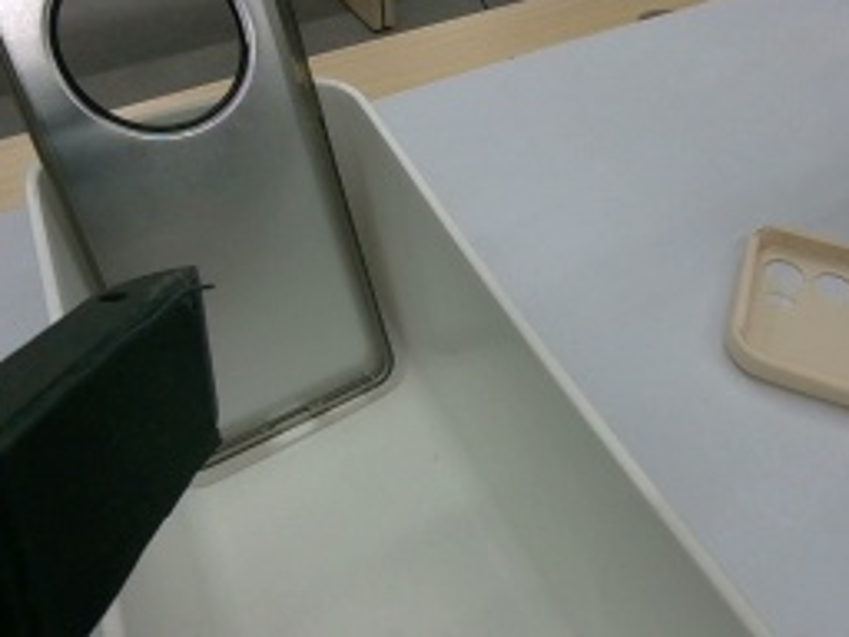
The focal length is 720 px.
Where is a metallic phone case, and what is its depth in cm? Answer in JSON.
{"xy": [203, 194], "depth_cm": 21.7}
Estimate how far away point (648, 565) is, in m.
0.140
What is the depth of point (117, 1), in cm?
194.6
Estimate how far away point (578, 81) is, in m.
0.421
